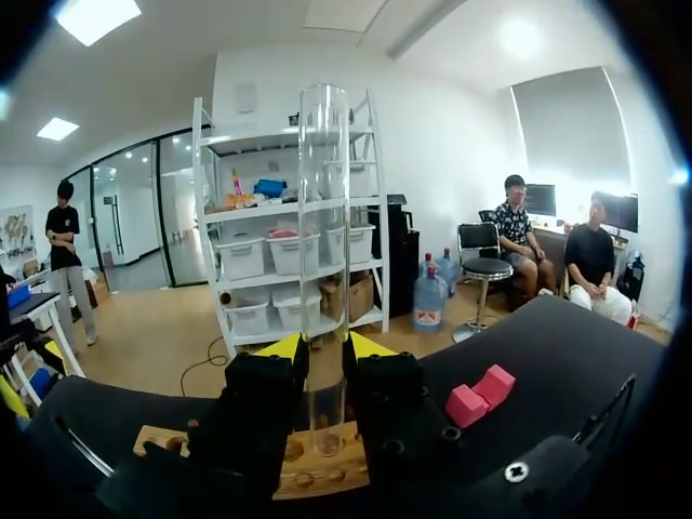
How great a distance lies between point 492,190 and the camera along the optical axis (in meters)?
2.12

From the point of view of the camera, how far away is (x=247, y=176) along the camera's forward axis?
1632 millimetres

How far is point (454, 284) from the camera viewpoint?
2.02 meters

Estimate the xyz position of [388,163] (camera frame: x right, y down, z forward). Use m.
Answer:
(0.491, -0.765, 1.846)

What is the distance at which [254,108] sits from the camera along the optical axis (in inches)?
60.90

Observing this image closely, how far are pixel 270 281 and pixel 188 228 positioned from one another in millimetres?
2298

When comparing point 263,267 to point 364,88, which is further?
point 364,88

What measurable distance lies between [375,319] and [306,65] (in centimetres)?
222.6

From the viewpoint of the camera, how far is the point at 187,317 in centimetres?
196.7

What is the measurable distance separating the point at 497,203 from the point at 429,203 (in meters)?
1.09

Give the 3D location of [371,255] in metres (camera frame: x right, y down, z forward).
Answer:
(0.256, 0.026, 1.481)

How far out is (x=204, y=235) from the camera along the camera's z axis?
3.928ft

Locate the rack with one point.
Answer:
[325, 474]

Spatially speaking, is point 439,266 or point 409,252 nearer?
point 409,252

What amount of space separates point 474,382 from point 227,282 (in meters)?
1.33

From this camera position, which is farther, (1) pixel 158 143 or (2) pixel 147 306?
(1) pixel 158 143

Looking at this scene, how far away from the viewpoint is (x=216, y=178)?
5.124 feet

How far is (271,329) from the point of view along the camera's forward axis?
1.47 metres
